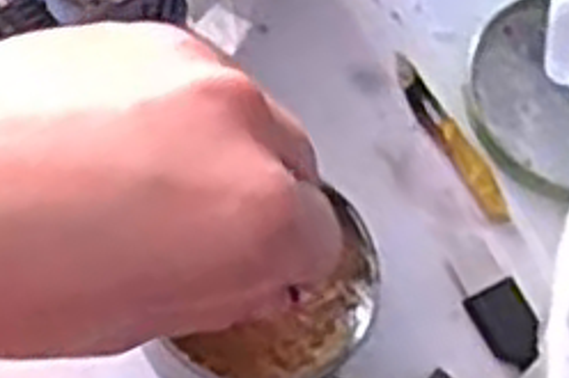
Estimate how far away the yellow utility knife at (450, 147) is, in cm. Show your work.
Edge pixels: (396, 61), (510, 222)
True size parallel to the image plane ≈ 5.9 cm
Size in pixels = sqrt((510 - 396)^2 + (222 - 61)^2) = 197 px
Focal length ≈ 1390 px
Depth = focal length * true size / size in pixels = 1390 * 5.9 / 197 = 41.6 cm
